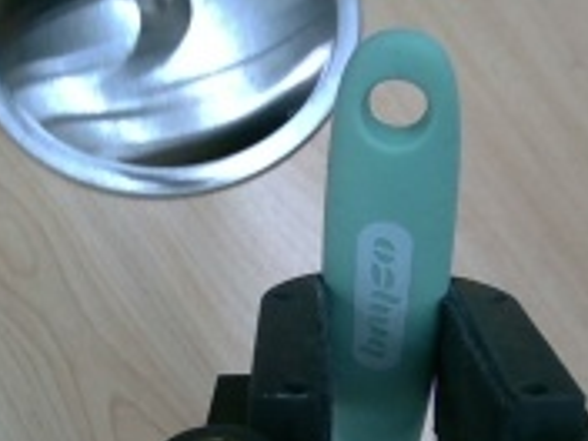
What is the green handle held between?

The green handle is held between the two black gripper fingers.

Give me the range from the camera to the handle located at x=382, y=305. A rough figure will do.

I'd estimate 10 centimetres.

Need to know the nearer one: the point at x=572, y=305 or the point at x=349, y=135.

It's the point at x=349, y=135.

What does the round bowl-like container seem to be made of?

Shiny metal, likely stainless steel

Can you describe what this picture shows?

A black gripper holds a teal-green handle with a hole near its end, above a light wood-grain surface with a shiny metal container at the upper left.

